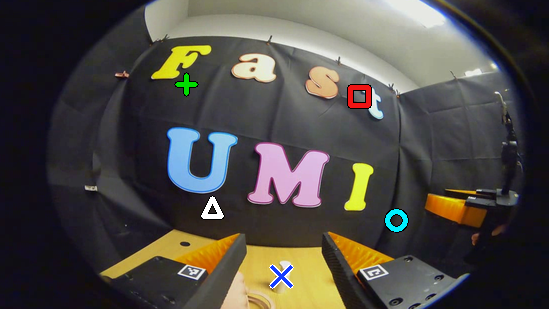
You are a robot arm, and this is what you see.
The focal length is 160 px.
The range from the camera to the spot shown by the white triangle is 646 millimeters.
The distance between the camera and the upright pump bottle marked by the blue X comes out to 329 millimeters.
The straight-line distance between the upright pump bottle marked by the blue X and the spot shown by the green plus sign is 957 millimeters.
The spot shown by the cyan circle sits 757 millimeters from the camera.
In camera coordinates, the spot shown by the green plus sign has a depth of 636 millimeters.
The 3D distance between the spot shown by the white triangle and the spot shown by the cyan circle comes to 1124 millimeters.
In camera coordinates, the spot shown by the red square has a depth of 817 millimeters.
